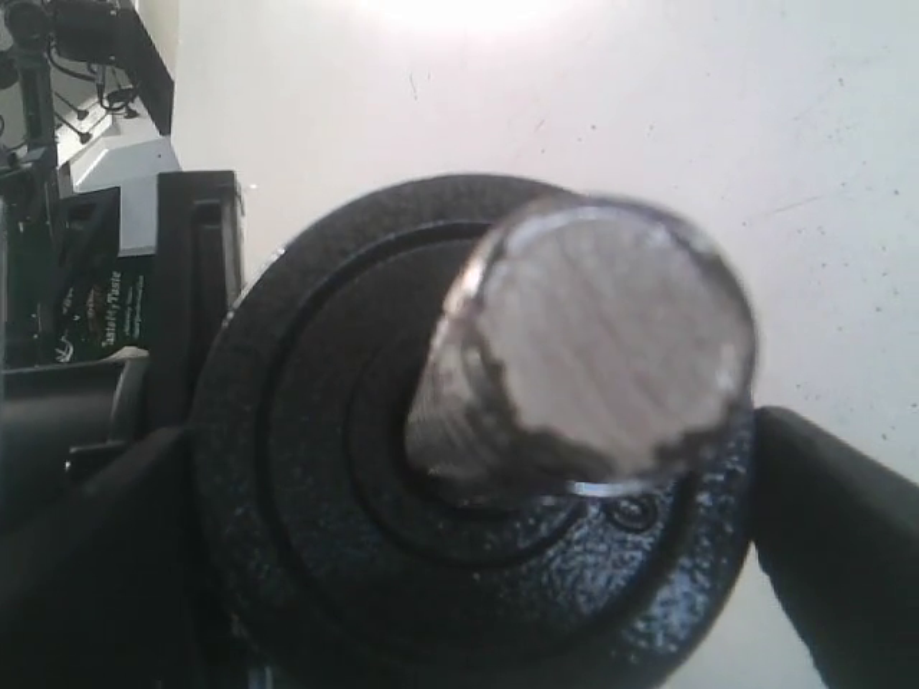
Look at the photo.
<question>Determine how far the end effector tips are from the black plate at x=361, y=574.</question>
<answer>Distance is 2.8 cm.</answer>
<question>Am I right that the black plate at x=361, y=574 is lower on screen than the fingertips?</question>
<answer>Yes.</answer>
